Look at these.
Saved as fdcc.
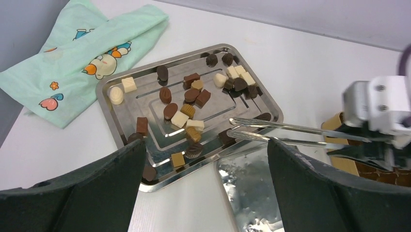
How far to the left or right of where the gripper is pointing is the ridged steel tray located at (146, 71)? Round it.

14 centimetres left or so.

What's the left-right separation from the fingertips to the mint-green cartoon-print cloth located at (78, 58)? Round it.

Just about 26 centimetres left.

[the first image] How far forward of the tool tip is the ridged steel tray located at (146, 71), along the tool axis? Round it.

29 centimetres forward.

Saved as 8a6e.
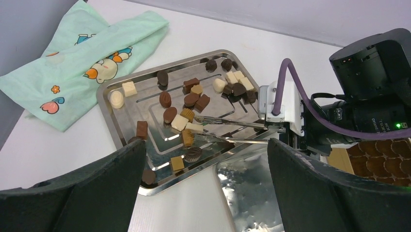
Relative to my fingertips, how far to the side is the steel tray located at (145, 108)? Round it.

13 centimetres left, approximately.

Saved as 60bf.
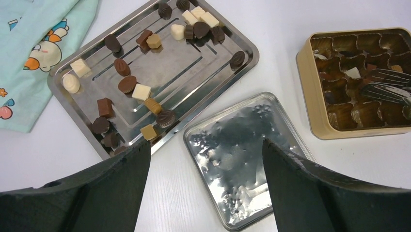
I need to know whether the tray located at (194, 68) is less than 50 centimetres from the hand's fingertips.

yes

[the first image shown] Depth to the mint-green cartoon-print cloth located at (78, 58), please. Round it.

Roughly 41 centimetres from the viewpoint.

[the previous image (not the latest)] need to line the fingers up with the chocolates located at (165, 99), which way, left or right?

Easy: left.

